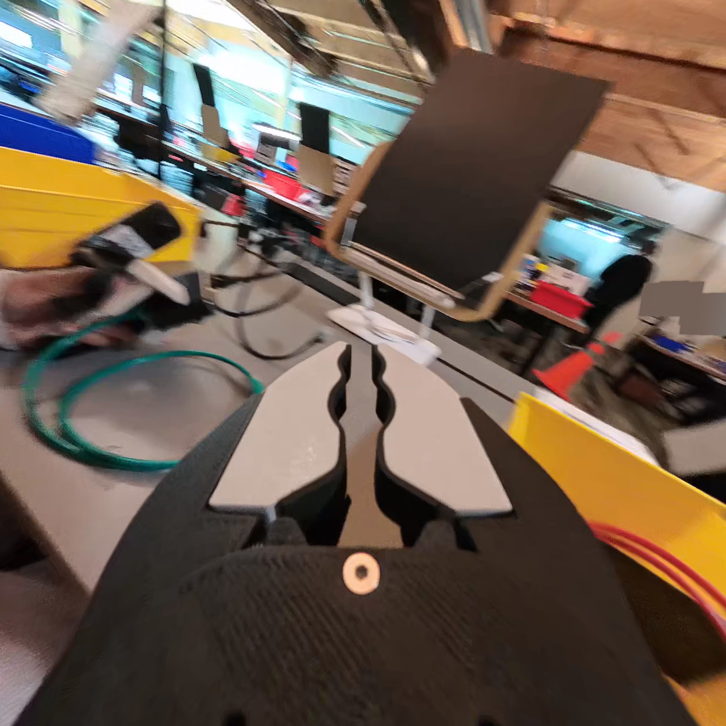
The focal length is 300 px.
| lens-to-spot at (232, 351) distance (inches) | 16.3 |
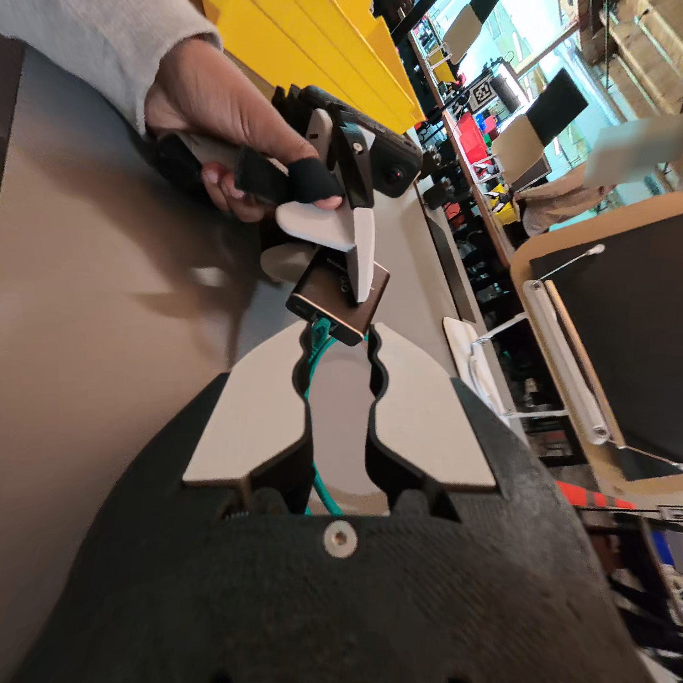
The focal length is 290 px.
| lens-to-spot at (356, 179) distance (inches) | 6.9 |
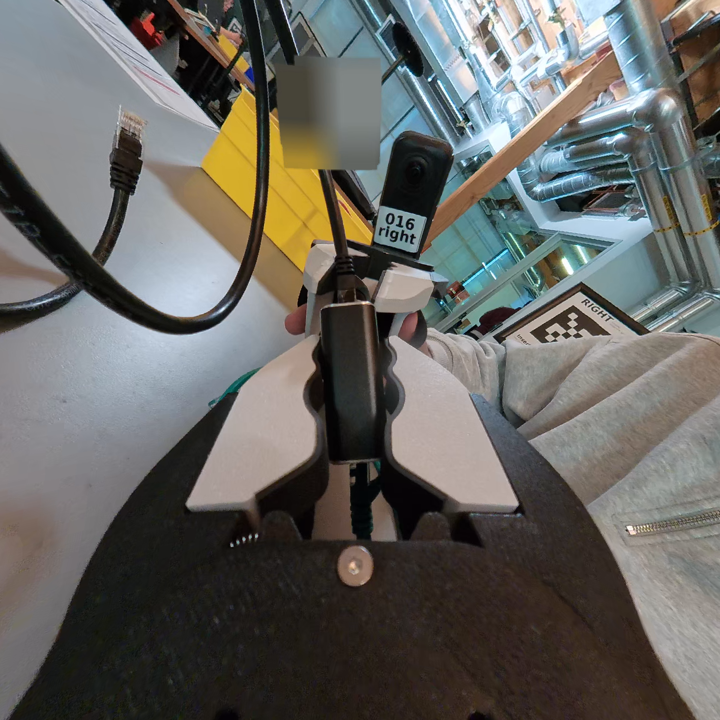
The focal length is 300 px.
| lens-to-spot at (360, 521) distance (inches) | 4.4 |
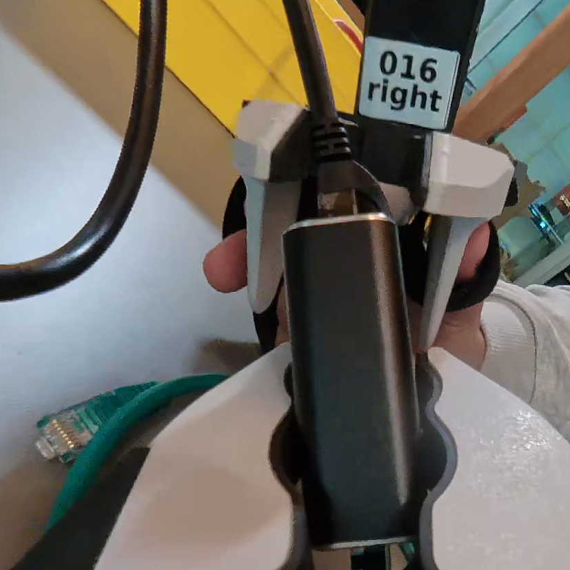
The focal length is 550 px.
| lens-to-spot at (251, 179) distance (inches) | 6.0 |
